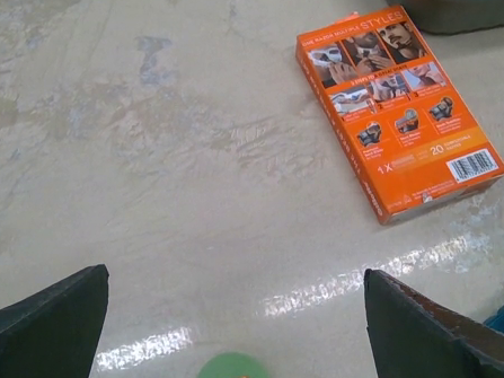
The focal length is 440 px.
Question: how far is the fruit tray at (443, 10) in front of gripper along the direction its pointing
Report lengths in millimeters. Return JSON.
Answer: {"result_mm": 278}

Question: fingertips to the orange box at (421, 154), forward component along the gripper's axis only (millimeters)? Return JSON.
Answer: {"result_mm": 166}

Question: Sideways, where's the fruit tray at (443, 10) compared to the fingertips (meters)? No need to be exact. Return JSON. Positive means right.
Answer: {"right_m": 0.16}

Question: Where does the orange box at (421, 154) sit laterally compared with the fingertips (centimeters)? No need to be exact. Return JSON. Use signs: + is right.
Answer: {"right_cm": 13}

